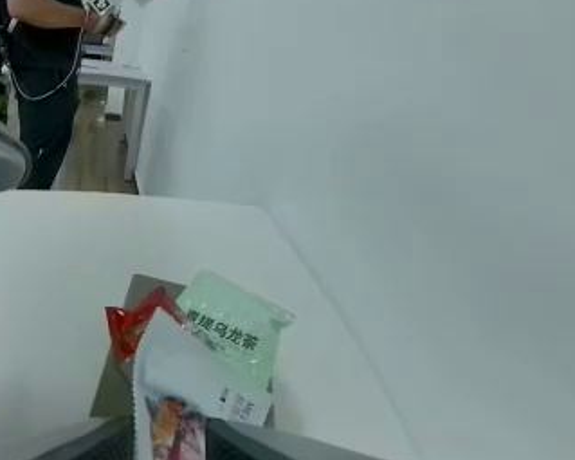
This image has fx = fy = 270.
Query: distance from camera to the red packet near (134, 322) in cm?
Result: 14.9 cm
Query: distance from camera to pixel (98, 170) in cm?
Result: 204.5 cm
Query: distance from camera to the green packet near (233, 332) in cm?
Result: 18.9 cm
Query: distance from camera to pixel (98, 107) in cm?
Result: 315.1 cm
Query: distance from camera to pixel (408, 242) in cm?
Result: 34.9 cm
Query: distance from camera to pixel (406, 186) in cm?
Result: 35.6 cm
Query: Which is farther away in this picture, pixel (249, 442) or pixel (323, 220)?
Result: pixel (323, 220)
